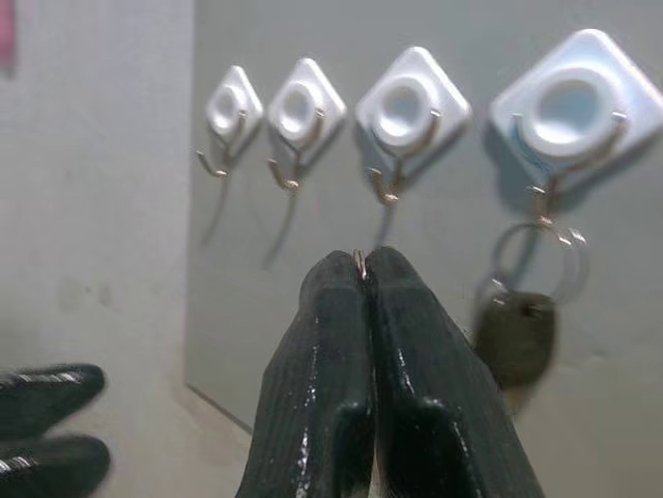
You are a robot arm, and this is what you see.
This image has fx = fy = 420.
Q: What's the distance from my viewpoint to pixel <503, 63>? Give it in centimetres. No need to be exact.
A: That's 15 centimetres.
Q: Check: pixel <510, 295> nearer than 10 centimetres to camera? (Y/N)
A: N
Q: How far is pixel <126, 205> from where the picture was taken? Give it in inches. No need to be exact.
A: It's roughly 14 inches from the lens.
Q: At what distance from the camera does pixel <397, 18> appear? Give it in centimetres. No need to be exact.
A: The camera is 18 centimetres from pixel <397, 18>.
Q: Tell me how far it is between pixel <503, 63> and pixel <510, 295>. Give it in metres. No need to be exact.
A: It comes to 0.08 metres.
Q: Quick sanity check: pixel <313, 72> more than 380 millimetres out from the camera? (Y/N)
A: N
